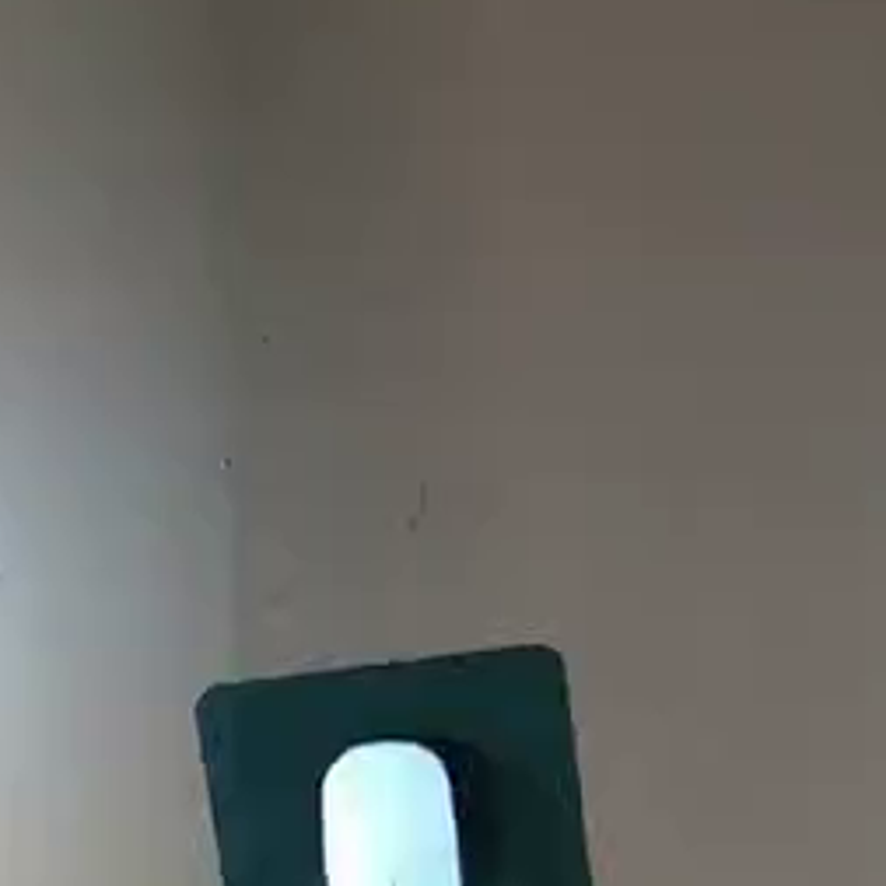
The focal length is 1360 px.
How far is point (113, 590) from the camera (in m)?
0.600
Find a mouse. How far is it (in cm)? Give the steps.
Position in the image: (393, 863)
Edges: (323, 872), (459, 859)
Size in the image = √((459 − 323)² + (872 − 859)²) = 137 px
Actual size ≈ 6.1 cm
Depth = focal length × actual size / size in the image = 1360 × 6.1 / 137 = 60.6 cm
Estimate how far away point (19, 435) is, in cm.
59.4
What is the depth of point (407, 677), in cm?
60.3
